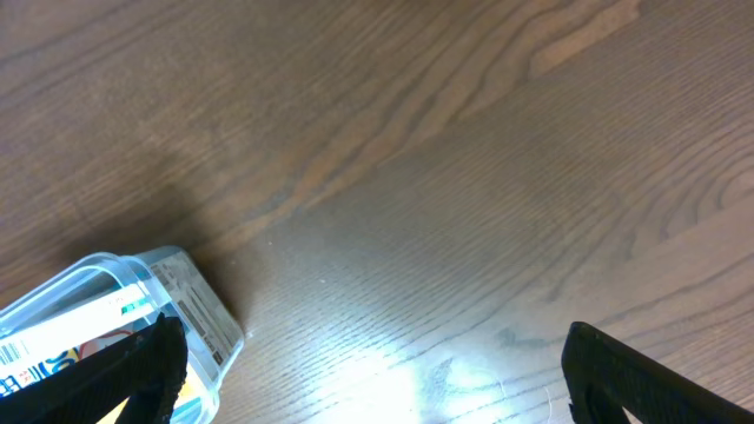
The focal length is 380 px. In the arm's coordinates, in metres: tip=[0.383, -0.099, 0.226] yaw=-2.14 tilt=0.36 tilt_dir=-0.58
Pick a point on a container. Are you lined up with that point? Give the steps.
Container: at (103, 299)
Where the gripper would land: (373, 232)
Offset right in the image ≈ -0.182 m
Offset up in the image ≈ -0.036 m
Image right, in the arm's axes = (cos(yaw), sin(yaw)) = (cos(-2.14), sin(-2.14)) = (-0.539, -0.842)
Image up, in the arm's axes = (-sin(yaw), cos(yaw)) = (0.842, -0.539)
Move = offset right × image right + offset up × image up = -0.182 × (-0.539, -0.842) + (-0.036) × (0.842, -0.539) = (0.068, 0.173) m
Target = tip + move = (0.383, -0.099) + (0.068, 0.173) = (0.451, 0.074) m
Length of the move = √(0.068² + 0.173²) = 0.186 m
Lined up (within 0.02 m)? 0.186 ≥ 0.02, so no
